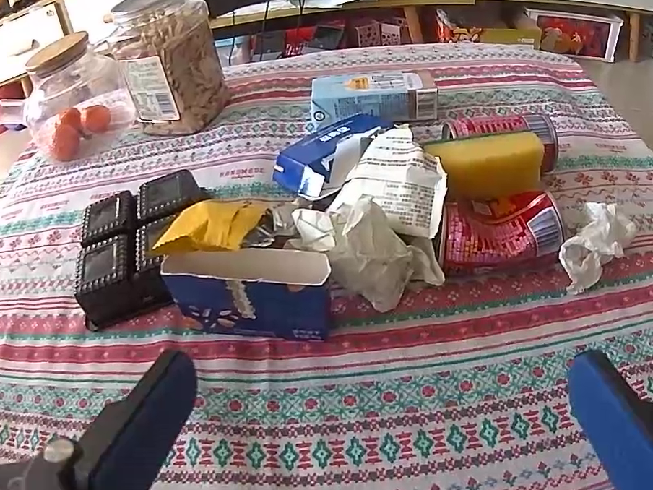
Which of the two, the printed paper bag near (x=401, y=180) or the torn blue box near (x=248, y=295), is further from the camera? printed paper bag
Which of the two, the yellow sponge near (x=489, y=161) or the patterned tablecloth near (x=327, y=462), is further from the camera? yellow sponge
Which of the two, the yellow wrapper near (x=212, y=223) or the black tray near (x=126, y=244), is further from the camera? black tray
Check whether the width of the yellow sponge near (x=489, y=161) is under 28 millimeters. Nope
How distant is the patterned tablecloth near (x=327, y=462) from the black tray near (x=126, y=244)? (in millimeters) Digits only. 200
